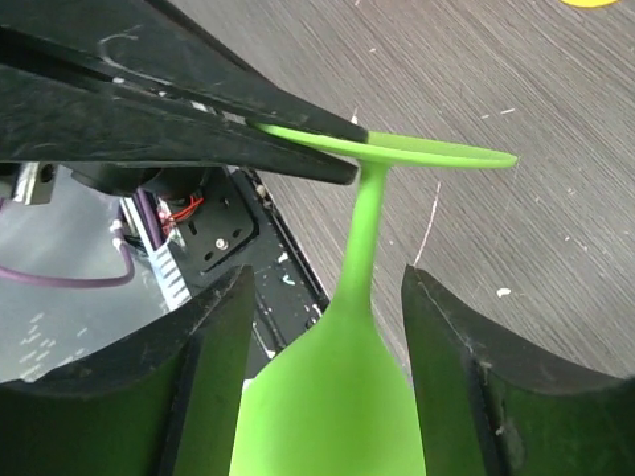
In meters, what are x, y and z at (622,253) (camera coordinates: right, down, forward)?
(0.203, 0.010, 0.337)

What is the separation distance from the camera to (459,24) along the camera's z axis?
42.2 centimetres

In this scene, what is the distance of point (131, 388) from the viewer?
6.4cm

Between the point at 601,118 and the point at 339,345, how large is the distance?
310mm

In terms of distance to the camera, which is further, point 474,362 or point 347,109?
point 347,109

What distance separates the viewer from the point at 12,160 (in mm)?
96

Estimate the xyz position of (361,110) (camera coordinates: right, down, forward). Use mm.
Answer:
(39, -111, 448)

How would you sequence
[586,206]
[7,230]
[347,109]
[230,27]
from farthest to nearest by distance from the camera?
[7,230], [230,27], [347,109], [586,206]

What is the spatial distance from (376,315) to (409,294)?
0.901 feet

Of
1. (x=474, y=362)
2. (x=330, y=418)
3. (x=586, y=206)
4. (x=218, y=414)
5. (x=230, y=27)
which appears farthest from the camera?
(x=230, y=27)

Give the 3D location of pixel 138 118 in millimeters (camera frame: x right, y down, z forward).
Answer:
(-37, -24, 106)

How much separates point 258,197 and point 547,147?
249mm

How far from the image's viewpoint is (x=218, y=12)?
0.549 metres

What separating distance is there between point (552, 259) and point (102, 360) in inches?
13.27

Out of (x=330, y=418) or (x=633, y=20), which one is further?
(x=633, y=20)

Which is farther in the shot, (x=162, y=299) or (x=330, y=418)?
(x=162, y=299)

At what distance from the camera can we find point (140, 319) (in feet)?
1.658

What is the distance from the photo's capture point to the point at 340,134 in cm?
12.7

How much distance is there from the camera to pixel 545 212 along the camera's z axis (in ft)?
1.194

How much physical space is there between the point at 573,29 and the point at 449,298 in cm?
35.6

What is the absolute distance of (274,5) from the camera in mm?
516

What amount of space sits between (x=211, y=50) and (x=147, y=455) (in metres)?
0.079

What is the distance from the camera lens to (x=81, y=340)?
0.535 metres
